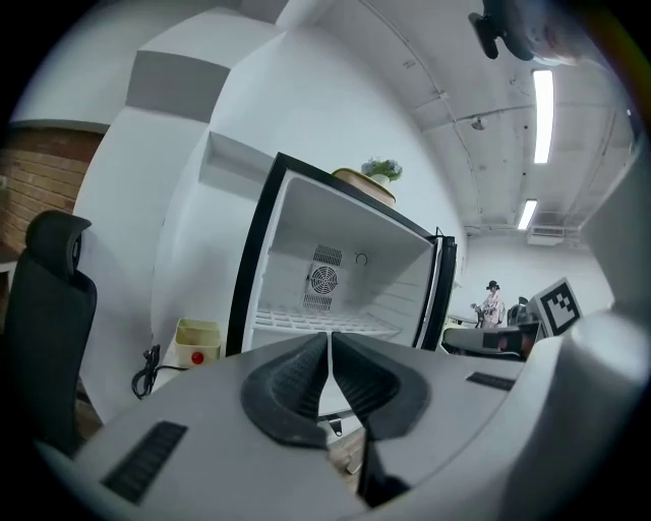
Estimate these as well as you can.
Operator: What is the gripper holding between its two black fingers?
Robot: Nothing
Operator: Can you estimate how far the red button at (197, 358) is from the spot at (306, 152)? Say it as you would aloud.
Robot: seventy-eight centimetres
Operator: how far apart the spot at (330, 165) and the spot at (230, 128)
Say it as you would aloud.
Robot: forty-three centimetres
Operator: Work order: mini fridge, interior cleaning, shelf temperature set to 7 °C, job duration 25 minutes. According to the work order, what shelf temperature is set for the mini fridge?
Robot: 7 °C
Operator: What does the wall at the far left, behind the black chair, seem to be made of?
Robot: Brick
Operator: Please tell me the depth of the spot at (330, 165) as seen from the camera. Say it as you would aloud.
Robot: sixty-three centimetres
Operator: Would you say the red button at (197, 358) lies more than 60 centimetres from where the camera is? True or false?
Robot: false
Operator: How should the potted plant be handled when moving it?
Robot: Keep it upright and grip it gently by the pot, not the leaves.
